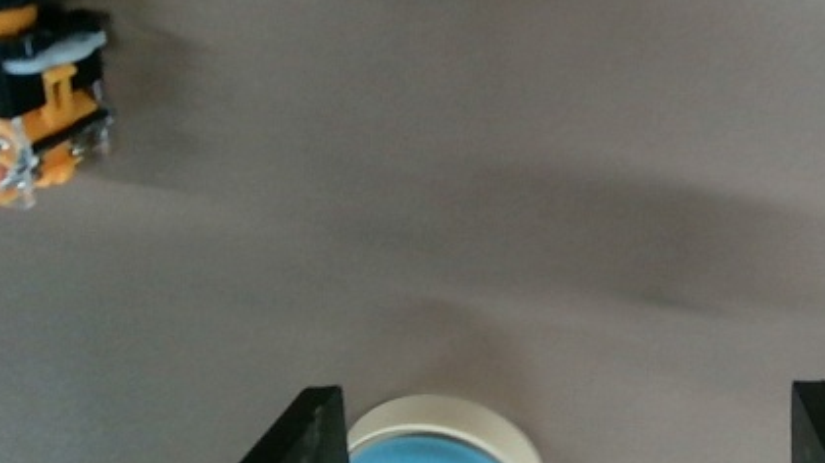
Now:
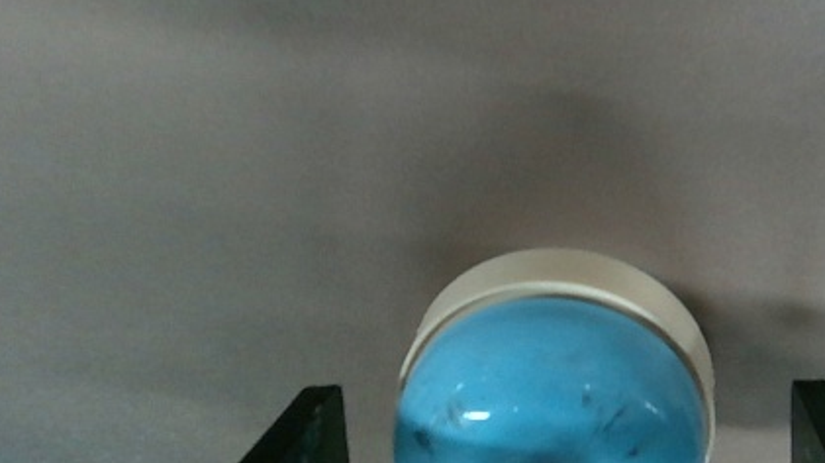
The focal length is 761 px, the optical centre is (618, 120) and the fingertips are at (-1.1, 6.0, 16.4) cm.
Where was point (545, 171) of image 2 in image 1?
[436, 349]
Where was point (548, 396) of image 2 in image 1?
out of view
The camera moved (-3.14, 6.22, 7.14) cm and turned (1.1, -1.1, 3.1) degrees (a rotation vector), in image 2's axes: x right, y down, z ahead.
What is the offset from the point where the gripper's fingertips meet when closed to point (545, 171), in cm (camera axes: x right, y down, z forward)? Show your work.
Match in image 1: (436, 349)
Lens distortion: small
Without the rotation = (436, 349) rotated by (-1.1, 1.1, -3.1) degrees = (463, 373)
Shift in y = 373 − 171 = 202 px
Pixels from centre = 373 − 120 = 253 px
Depth = (focal length × move down − pixels from centre × move ahead) ÷ shift = (761 × 6.22 − 253 × 7.14) ÷ 202 = (4733.42 − 1806.42) ÷ 202 = 2927 ÷ 202 = 14.5 cm
Right of the camera = (x − centre x) × depth ÷ focal length = (545 − 618) × 14.5 ÷ 761 = -1.4 cm
Down from the camera = (y − centre y) × depth ÷ focal length = (171 − 120) × 14.5 ÷ 761 = 1.0 cm
Offset = (right, down, depth) − fingertips = (-1.4, 1.0, 14.5) − (-1.1, 6.0, 16.4) = (-0.3, -5.0, -1.9) cm
Between the fingers? no
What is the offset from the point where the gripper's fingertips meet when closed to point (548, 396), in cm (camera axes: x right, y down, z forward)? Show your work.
Match in image 1: out of view, so can't triangulate
Estimated depth ≈ 12.5 cm
Right of the camera = (x − centre x) × depth ÷ focal length = (548 − 618) × 12.5 ÷ 761 = -1.1 cm
Down from the camera = (y − centre y) × depth ÷ focal length = (396 − 120) × 12.5 ÷ 761 = 4.5 cm
Offset = (right, down, depth) − fingertips = (-1.1, 4.5, 12.5) − (-1.1, 6.0, 16.4) = (0.0, -1.5, -3.9) cm
Between the fingers? no
